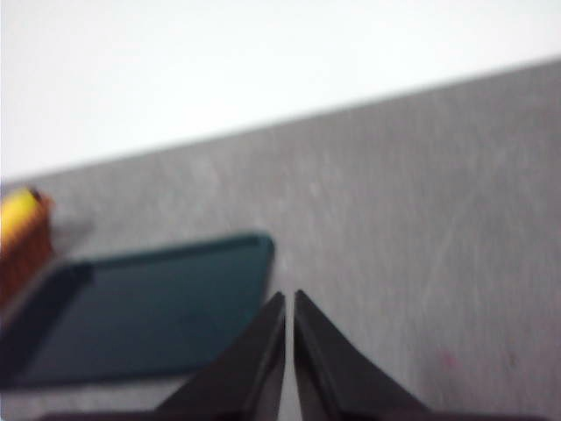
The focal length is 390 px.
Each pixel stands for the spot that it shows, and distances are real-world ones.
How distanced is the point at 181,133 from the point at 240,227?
36.8cm

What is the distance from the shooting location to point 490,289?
296 millimetres

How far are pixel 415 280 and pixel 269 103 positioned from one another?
1.586ft

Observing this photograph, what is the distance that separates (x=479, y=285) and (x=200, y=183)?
42.0cm

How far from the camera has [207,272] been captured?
39.9 cm

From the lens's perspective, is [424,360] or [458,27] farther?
[458,27]

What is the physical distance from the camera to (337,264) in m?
0.36

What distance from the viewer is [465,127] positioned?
21.32 inches

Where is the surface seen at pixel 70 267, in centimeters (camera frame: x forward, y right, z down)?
(46.5, -25.4, 6.9)

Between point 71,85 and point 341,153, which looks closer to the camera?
point 341,153

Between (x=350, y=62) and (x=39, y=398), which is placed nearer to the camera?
(x=39, y=398)

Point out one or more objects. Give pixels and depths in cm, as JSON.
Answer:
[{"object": "dark tray", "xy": [140, 316], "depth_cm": 36.6}]

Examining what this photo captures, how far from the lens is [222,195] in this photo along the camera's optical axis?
54.9cm

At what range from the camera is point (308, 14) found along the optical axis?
634 mm

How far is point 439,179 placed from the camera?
44.6 centimetres

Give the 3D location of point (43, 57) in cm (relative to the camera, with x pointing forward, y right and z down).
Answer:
(70.0, -43.1, -26.9)

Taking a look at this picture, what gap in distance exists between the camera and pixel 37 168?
820 millimetres
